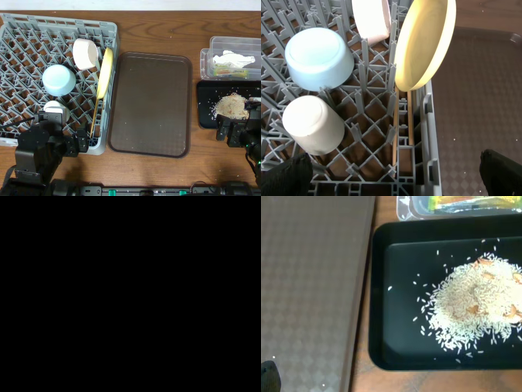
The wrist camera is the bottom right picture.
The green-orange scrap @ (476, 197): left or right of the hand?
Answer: right
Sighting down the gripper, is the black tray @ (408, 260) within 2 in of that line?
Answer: yes
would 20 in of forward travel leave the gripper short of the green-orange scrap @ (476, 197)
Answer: no
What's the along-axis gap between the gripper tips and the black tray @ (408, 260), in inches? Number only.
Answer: 10.4
